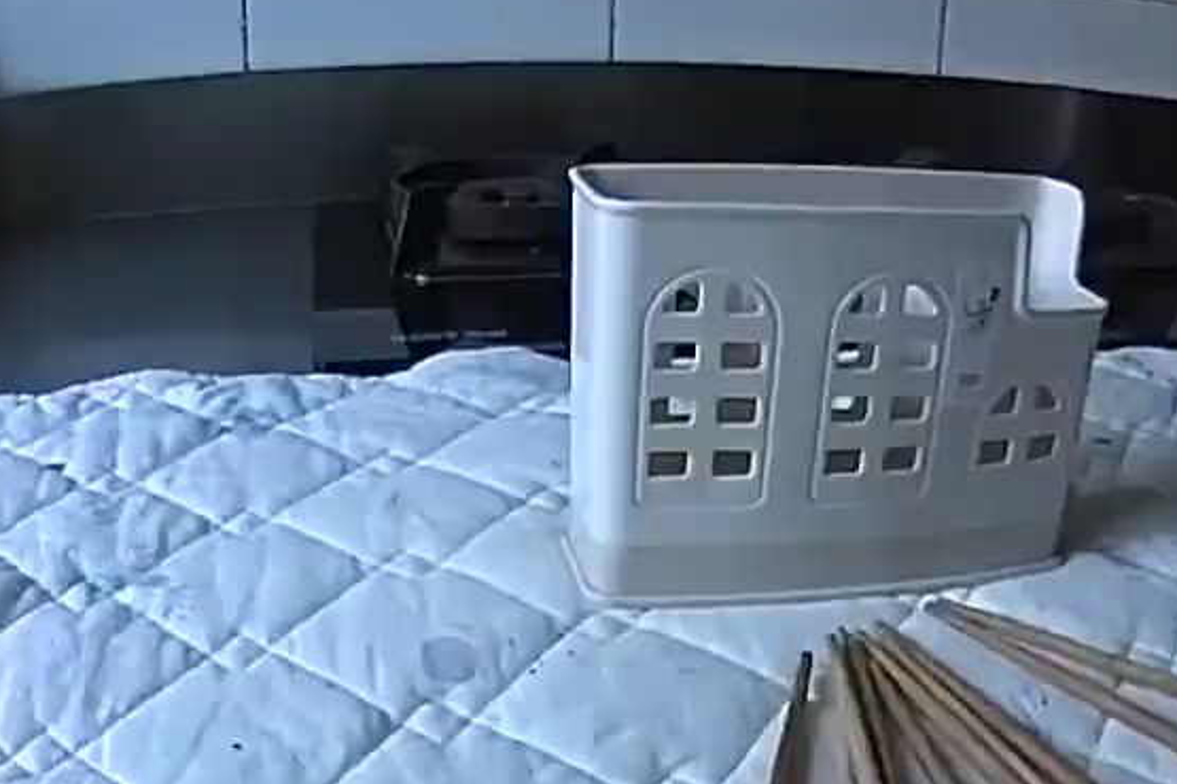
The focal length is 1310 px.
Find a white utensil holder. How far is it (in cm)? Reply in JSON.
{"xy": [826, 371], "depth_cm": 42.5}
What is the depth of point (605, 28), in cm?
111.1
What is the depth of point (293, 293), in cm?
86.3
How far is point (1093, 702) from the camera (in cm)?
40.6
